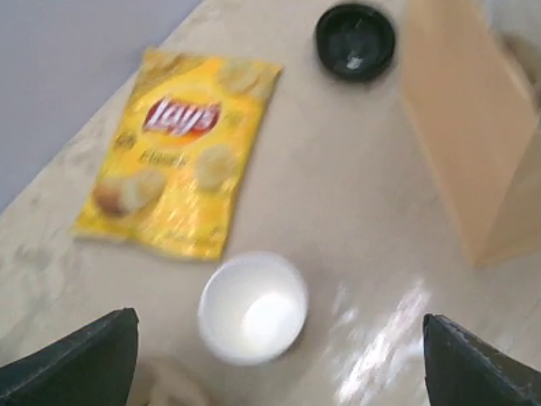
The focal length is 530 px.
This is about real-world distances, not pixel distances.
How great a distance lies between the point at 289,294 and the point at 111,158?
27.7 centimetres

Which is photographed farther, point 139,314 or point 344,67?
point 344,67

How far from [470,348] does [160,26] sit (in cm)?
63.6

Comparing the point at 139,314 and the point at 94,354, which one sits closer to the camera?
the point at 94,354

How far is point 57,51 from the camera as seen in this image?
580mm

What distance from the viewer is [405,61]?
506 mm

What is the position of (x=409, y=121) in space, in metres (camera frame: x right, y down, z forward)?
(0.149, -0.086, 0.564)

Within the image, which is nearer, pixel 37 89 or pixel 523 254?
pixel 523 254

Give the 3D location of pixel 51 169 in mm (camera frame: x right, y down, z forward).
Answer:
(-254, -38, 637)

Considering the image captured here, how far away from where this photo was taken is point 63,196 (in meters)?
0.618

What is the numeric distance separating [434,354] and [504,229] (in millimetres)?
308

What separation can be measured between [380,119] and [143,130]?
0.854 feet

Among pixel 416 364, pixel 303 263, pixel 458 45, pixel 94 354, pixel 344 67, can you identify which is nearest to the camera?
pixel 94 354

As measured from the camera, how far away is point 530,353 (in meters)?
0.448

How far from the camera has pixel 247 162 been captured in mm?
583

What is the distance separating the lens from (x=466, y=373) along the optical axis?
10.2 cm

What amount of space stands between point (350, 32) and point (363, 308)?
308 millimetres

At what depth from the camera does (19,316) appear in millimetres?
569

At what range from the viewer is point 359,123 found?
1.891 feet

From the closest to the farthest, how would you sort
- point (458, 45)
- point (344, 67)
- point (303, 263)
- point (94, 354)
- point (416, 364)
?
point (94, 354) < point (458, 45) < point (416, 364) < point (303, 263) < point (344, 67)

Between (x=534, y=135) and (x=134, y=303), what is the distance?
417 millimetres

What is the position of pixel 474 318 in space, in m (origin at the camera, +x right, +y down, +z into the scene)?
(0.188, 0.106, 0.470)

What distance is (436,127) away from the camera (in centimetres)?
47.1
